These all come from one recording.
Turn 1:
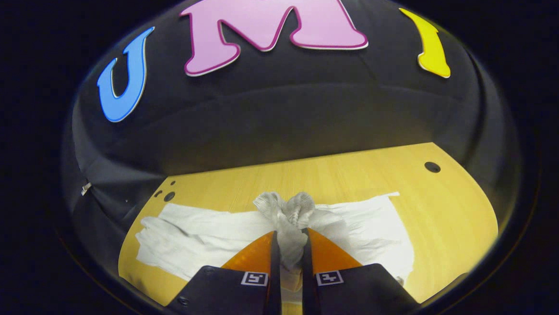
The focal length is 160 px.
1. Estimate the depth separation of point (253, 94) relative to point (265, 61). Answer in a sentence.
My estimate is 6.9 cm.
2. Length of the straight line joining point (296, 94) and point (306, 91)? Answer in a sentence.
That's roughly 2.9 cm.
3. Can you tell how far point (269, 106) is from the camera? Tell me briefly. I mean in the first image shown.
Looks like 43.2 cm.
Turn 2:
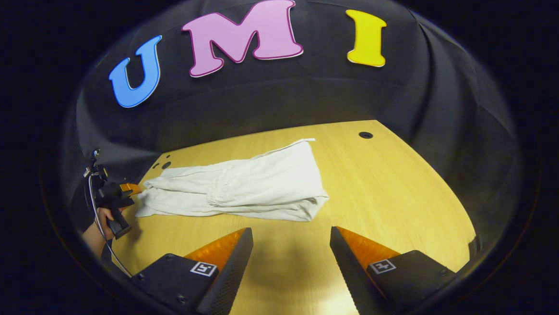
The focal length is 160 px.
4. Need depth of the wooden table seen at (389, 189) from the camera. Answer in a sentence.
The depth is 29.8 cm.
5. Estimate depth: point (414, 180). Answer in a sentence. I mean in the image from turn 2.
Its depth is about 29.2 cm.
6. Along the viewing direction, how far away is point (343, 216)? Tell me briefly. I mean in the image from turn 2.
About 27.4 cm from the camera.
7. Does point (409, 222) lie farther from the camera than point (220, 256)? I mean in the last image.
Yes.
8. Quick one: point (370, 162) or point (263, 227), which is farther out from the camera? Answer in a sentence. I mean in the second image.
Point (370, 162) is more distant.
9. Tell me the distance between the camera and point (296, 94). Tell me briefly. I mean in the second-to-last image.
Depth: 40.1 cm.
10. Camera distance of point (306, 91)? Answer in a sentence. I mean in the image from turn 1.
The depth is 39.2 cm.
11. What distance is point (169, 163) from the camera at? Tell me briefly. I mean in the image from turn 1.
About 60.4 cm.
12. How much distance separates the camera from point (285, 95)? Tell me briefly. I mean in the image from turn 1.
Approximately 40.6 cm.
